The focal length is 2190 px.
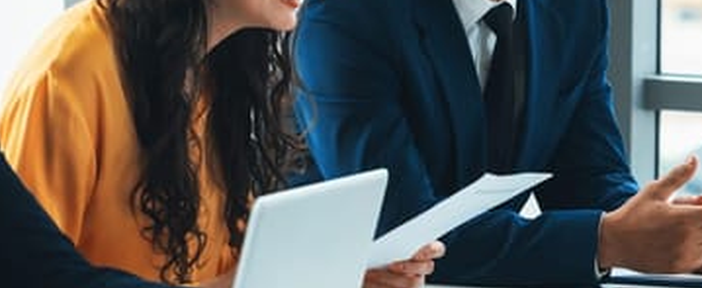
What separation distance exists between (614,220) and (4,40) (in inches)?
111

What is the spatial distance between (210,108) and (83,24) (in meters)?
0.27

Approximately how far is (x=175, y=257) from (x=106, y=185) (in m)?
0.14

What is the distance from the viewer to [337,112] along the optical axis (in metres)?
3.33

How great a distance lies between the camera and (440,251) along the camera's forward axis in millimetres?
3026

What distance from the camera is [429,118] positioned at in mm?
3418

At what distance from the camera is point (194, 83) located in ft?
10.2

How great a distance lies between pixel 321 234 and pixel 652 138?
3088mm

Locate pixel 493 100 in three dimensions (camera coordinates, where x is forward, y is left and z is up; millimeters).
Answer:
(3527, -230, 69)

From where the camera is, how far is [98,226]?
10.0 feet

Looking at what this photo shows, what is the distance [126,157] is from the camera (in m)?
3.03

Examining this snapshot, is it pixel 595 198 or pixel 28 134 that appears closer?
pixel 28 134

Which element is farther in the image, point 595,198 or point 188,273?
point 595,198

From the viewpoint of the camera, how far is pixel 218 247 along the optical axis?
320 centimetres

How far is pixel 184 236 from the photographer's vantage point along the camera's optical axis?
3072mm

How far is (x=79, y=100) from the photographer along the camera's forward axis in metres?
2.97

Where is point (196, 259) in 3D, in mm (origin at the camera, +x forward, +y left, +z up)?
(3130, 218, -163)

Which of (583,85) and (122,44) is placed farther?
(583,85)

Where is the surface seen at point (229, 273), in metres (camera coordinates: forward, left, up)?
(3.19, 0.17, -0.19)

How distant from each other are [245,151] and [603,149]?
73cm

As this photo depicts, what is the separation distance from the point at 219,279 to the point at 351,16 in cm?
49
